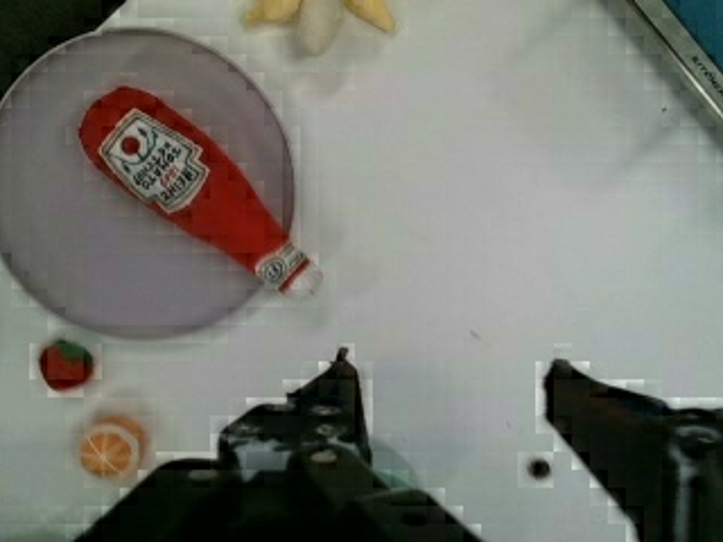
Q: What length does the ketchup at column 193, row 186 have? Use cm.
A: 22.1 centimetres or so.
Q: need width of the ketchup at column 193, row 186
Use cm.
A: About 6.2 centimetres, judging by the image.
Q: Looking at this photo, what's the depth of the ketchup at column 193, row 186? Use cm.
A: Depth: 52.3 centimetres.
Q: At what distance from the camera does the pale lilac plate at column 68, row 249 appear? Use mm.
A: Around 570 millimetres.
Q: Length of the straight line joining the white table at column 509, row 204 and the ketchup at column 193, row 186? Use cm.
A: 26.1 centimetres
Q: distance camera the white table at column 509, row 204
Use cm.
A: 58.2 centimetres or so.
